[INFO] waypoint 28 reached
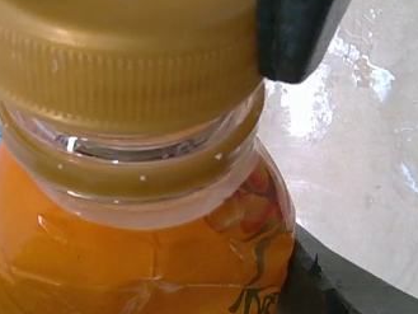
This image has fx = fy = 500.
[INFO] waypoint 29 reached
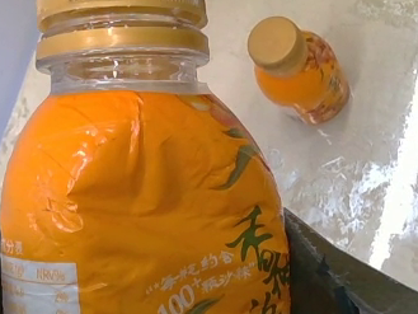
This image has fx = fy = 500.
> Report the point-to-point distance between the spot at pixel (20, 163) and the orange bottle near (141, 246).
0.029 metres
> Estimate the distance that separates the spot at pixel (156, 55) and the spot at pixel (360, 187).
0.357 metres
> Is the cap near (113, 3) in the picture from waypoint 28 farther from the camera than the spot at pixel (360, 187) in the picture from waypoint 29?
no
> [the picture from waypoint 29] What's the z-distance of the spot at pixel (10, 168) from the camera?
0.099 metres
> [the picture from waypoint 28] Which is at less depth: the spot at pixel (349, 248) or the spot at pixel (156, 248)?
the spot at pixel (156, 248)
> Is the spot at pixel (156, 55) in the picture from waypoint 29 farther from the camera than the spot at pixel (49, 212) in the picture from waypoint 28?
yes
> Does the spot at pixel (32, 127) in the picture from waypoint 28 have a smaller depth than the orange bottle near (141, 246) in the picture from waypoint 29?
yes
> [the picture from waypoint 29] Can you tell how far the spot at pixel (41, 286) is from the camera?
0.089 metres
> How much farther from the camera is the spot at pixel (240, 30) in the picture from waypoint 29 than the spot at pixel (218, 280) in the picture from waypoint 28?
0.427 metres
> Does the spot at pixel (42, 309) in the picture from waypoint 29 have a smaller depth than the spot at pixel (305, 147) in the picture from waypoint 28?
yes
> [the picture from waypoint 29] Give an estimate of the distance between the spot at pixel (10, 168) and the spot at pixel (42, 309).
0.029 metres
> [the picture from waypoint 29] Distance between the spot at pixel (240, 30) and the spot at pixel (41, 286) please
0.457 metres
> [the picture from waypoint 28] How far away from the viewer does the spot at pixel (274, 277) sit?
0.101 metres
